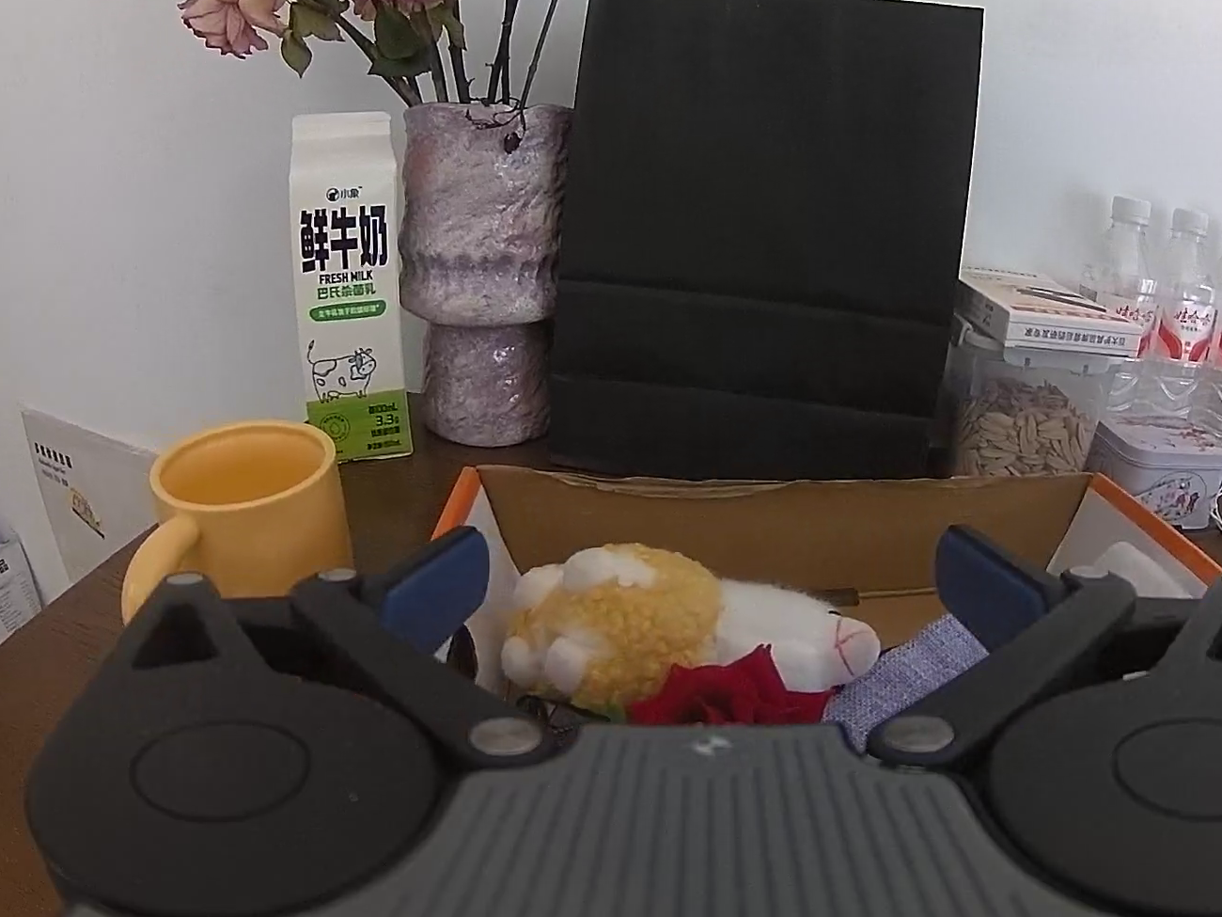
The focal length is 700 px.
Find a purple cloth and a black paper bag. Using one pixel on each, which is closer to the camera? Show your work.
Purple cloth: pixel (944, 649), depth ≈ 24.1 cm
Black paper bag: pixel (766, 173), depth ≈ 42.0 cm
Depths: 24.1 < 42.0
Answer: purple cloth
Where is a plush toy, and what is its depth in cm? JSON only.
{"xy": [600, 627], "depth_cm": 19.8}
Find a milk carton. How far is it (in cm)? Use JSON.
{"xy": [343, 173], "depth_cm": 38.5}
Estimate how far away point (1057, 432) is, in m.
0.428
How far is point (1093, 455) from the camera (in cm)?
46.0
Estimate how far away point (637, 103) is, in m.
0.418
